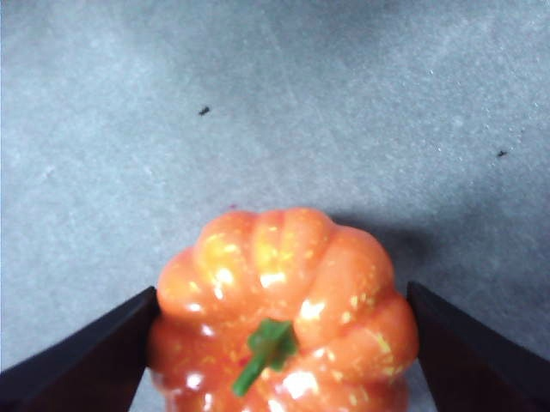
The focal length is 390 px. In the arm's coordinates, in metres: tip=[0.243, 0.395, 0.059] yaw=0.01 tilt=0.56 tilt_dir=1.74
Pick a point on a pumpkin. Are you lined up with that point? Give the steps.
Pumpkin: at (284, 313)
Where the gripper would land: (284, 297)
Gap right in the picture ≈ 0.002 m
Gap up in the picture ≈ -0.003 m
Picture right, in the arm's axes = (cos(yaw), sin(yaw)) = (cos(0.01), sin(0.01)) = (1.000, 0.010)
Picture up, in the arm's axes = (-sin(yaw), cos(yaw)) = (-0.010, 1.000)
Move = gap right * picture right + gap up * picture up = 0.002 * (1.000, 0.010) + (-0.003) * (-0.010, 1.000) = (0.002, -0.003) m
New position = tip + move = (0.243, 0.395) + (0.002, -0.003) = (0.245, 0.392) m
Length of the move = sqrt(0.002^2 + (-0.003)^2) = 0.004 m
Lined up (within 0.02 m)? 0.004 < 0.02, so yes
